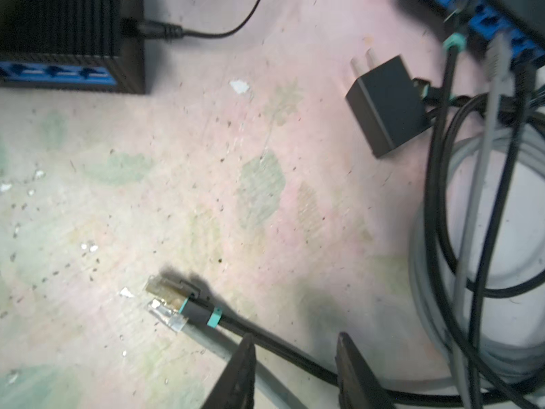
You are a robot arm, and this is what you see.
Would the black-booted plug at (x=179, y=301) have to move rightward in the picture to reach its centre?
yes
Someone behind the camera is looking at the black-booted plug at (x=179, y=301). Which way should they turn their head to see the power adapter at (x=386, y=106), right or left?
right
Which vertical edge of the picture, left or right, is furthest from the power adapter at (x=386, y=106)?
left
